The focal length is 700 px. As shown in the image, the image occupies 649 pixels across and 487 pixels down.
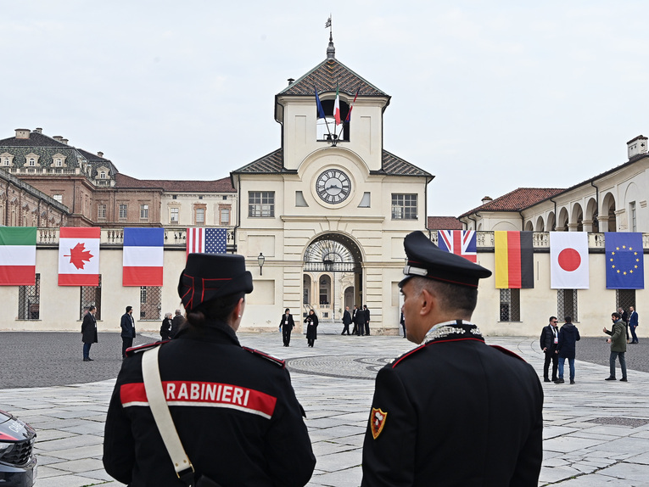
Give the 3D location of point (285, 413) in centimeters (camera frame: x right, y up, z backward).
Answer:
(-15, -66, -274)

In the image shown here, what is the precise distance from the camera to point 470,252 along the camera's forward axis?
3579 centimetres

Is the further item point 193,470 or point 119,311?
point 119,311

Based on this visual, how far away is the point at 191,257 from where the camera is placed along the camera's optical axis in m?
3.00

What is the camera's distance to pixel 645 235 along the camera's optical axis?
36986 millimetres

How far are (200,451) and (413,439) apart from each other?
852mm

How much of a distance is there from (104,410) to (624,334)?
12.3m

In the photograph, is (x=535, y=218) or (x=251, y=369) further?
(x=535, y=218)

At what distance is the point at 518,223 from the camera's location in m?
59.2

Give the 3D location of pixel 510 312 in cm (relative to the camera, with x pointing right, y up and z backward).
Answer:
(1022, -380, -3886)

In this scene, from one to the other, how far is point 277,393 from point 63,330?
35.7m

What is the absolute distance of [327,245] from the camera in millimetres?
39943

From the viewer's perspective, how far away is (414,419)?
7.41 feet

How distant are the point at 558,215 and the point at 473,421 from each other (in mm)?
51461

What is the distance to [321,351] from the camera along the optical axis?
83.1ft

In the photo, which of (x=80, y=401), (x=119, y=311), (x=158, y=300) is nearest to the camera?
(x=80, y=401)

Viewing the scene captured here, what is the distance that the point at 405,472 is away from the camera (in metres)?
2.24

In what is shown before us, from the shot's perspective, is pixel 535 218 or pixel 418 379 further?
pixel 535 218

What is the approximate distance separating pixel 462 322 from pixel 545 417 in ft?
29.3

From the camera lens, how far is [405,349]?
25997 millimetres

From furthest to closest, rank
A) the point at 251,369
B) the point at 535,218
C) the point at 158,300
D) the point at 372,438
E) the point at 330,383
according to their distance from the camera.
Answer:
the point at 535,218 → the point at 158,300 → the point at 330,383 → the point at 251,369 → the point at 372,438

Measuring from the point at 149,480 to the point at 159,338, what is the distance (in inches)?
1172

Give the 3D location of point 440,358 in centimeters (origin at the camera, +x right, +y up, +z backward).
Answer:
(39, -39, -240)
